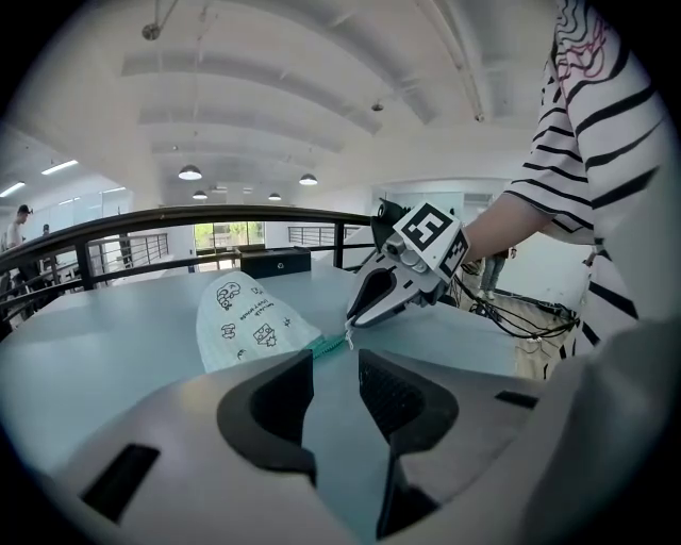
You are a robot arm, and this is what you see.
### what is the distance from camera to the point at (355, 141) minus the distance to the point at (389, 411)
152.0 inches

### The point at (342, 316) vs the point at (252, 288): is the first one nearer the camera? Yes or no?
No

### I want to know how far the point at (381, 270) is from the camera.
9.3 inches

